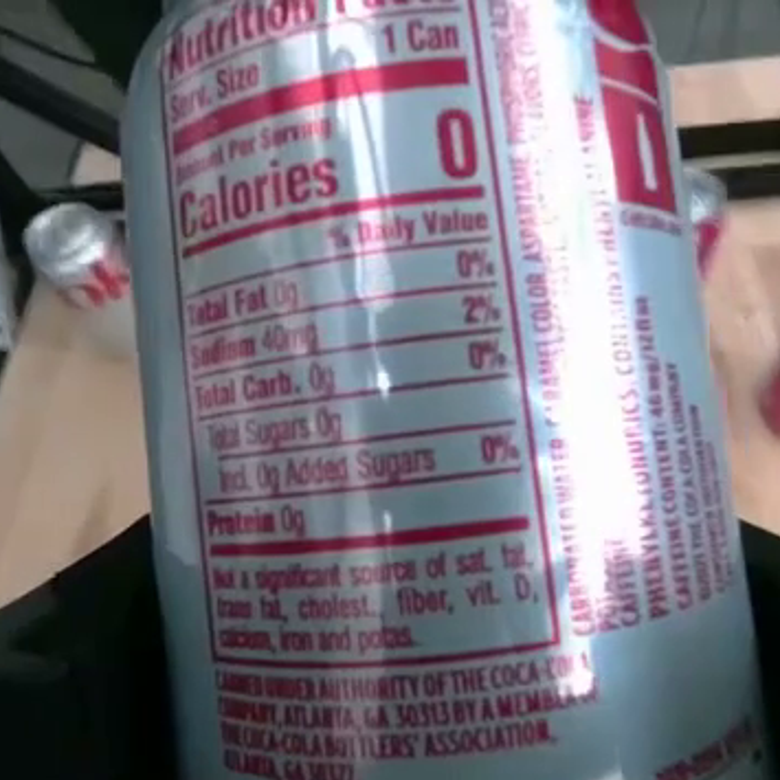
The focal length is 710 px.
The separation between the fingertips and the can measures 4.9 centimeters.
